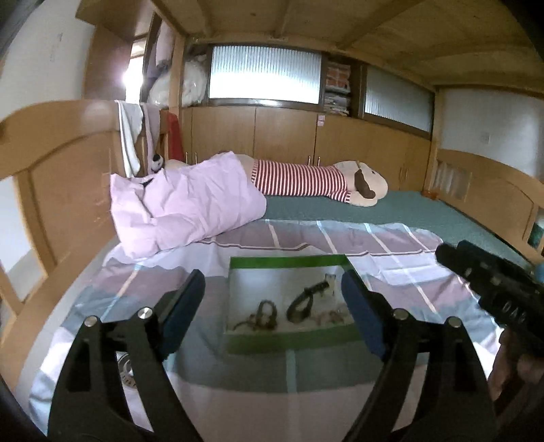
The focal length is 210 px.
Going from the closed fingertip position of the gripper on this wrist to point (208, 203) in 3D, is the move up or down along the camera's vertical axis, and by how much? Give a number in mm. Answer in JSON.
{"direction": "up", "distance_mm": 74}

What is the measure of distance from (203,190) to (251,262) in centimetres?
33.2

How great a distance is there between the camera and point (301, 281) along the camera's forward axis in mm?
482

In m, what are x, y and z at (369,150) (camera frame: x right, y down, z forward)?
(0.677, -0.454, 1.297)

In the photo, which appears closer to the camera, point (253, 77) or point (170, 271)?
point (170, 271)

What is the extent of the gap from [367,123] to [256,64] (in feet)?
2.74

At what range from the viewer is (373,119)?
1.25 metres

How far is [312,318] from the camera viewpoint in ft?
1.27

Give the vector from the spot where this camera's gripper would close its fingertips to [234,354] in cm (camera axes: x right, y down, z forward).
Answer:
(-6.4, 20.5, 17.1)

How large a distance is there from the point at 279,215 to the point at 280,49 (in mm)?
1081

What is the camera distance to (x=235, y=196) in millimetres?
718

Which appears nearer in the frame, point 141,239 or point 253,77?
point 141,239

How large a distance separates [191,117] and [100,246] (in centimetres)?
93.7

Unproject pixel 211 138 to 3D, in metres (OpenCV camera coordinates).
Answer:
(-0.368, -0.469, 1.171)

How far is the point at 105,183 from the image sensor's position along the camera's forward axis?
494 mm

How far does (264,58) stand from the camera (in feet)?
3.47

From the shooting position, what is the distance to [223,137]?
1180mm

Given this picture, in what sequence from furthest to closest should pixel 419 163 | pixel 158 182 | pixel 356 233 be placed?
pixel 419 163 → pixel 356 233 → pixel 158 182

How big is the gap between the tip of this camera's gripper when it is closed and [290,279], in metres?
0.37

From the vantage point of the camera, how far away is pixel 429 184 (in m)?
1.39

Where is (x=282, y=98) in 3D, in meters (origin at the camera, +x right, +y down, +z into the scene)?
(0.068, -0.755, 1.190)

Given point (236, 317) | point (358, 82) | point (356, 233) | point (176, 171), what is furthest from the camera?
point (358, 82)

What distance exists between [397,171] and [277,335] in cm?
154.3

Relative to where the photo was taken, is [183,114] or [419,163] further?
[419,163]

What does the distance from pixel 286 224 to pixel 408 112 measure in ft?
4.57

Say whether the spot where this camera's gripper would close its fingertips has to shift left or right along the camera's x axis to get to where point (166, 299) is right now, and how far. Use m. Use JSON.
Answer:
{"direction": "left", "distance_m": 0.051}

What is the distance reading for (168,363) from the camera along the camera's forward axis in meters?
0.25
